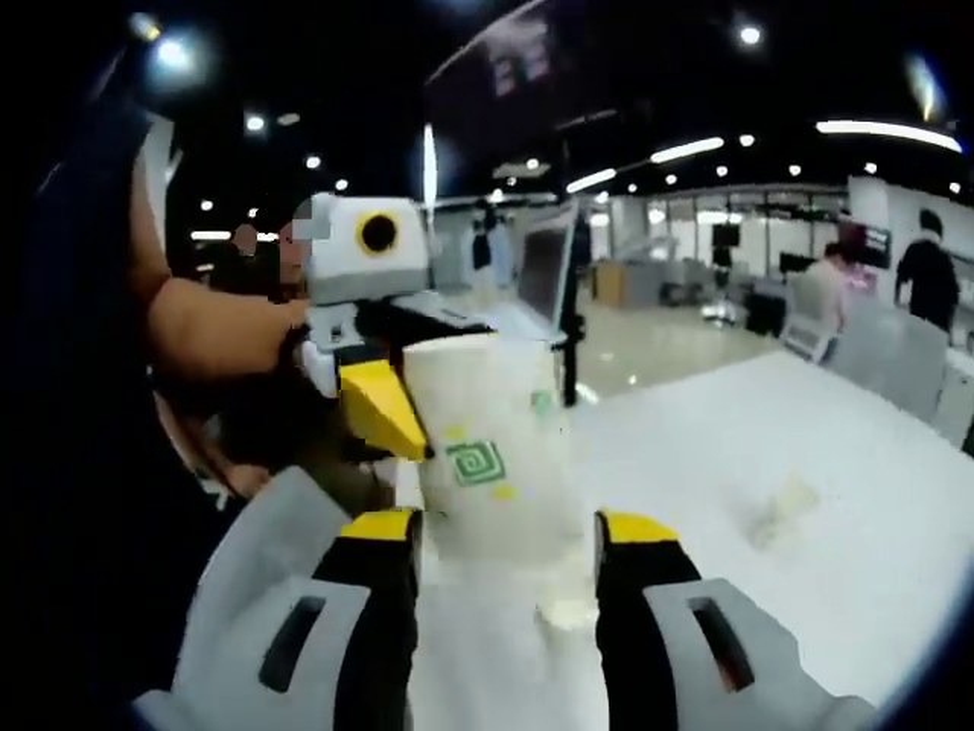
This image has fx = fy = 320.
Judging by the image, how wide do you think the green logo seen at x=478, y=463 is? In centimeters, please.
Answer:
1.5cm
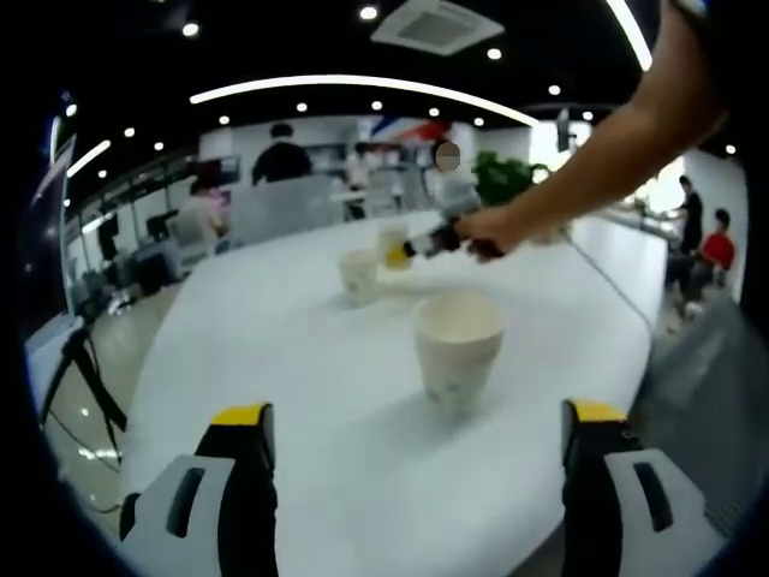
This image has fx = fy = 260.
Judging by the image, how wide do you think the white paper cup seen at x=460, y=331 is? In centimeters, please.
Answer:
6.1cm
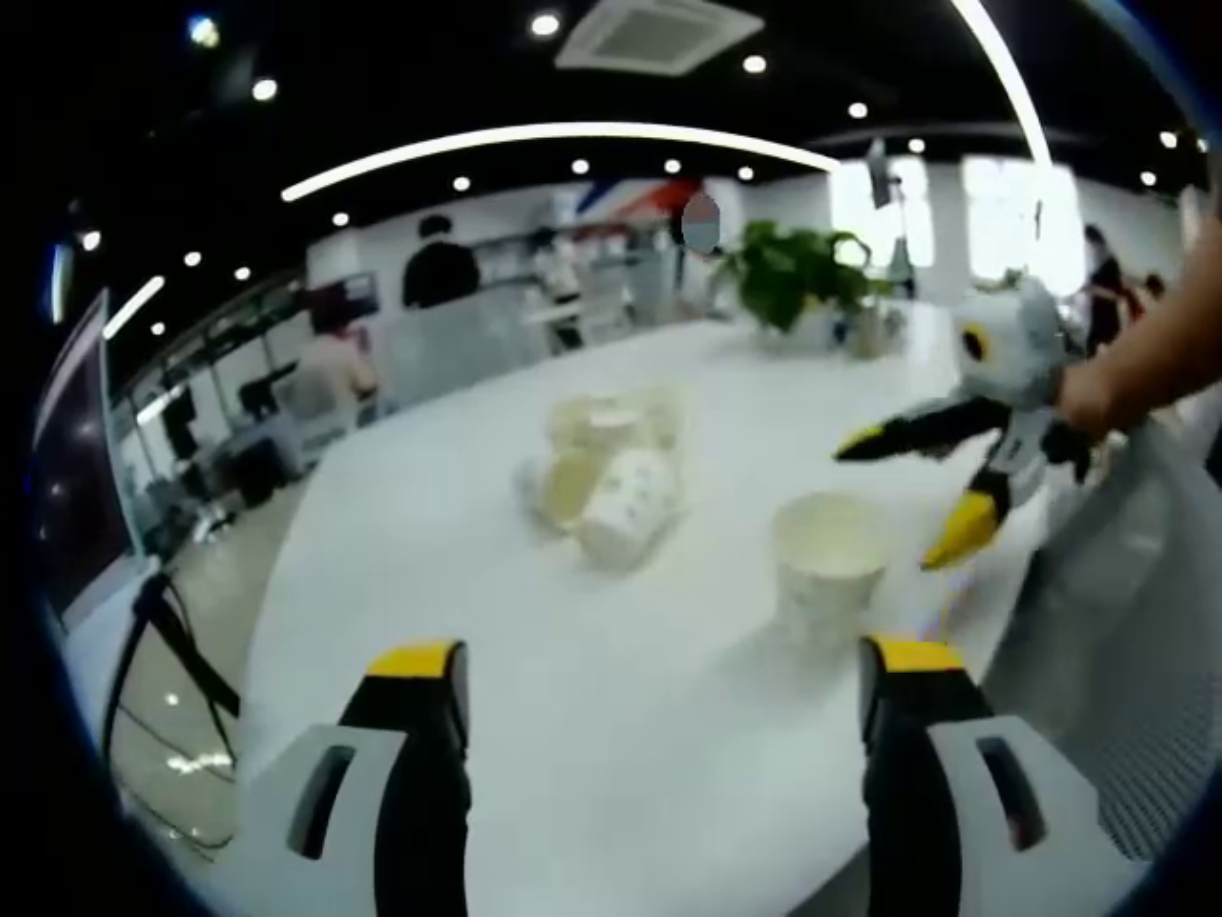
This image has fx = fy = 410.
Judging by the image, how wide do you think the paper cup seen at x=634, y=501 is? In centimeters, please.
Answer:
6.3cm
